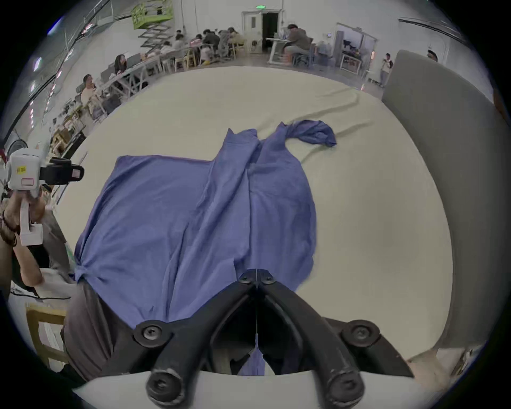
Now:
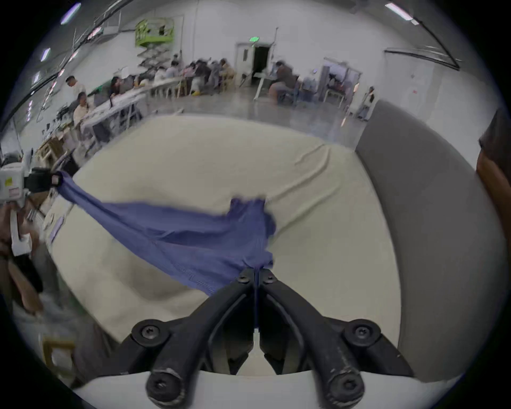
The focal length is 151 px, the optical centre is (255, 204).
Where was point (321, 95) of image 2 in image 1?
[337, 60]
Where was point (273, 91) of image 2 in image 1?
[287, 54]
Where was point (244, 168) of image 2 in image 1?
[274, 92]
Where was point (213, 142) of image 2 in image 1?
[235, 78]
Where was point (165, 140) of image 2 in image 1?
[182, 84]
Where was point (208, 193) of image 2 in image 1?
[237, 108]
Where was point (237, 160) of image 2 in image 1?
[265, 88]
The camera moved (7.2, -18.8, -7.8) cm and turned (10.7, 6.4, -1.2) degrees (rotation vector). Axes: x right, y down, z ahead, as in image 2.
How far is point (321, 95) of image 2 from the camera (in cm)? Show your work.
Match in image 1: (337, 60)
Lens distortion: too large to triangulate
Estimated depth ≈ 476.3 cm
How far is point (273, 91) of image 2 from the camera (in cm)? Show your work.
Match in image 1: (287, 54)
Lens distortion: too large to triangulate
Estimated depth ≈ 306.8 cm
